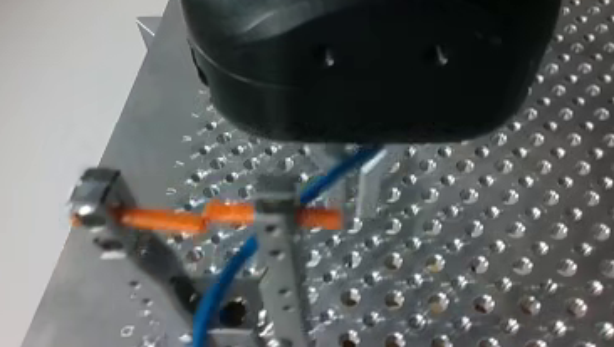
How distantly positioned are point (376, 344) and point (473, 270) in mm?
61

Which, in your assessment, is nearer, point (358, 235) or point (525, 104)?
point (358, 235)

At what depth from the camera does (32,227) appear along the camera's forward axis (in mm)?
298

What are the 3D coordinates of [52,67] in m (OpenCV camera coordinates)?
(-0.198, -0.082, 0.400)

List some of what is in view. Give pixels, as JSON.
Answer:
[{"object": "orange clip", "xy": [205, 217]}, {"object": "clip post", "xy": [275, 238]}]

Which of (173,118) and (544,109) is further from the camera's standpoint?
(173,118)

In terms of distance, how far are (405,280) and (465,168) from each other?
0.079 meters

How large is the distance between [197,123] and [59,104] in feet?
0.385

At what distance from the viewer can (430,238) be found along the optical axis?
259 mm

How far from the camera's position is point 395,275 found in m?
0.248

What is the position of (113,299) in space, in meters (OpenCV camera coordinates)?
(-0.096, 0.062, 0.254)

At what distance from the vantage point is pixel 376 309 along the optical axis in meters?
0.238

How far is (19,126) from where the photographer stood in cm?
35.6

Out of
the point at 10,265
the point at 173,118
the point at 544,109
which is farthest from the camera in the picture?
the point at 173,118

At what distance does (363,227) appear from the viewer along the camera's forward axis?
0.267 m

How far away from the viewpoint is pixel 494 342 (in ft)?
0.738

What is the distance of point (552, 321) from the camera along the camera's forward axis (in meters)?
0.228
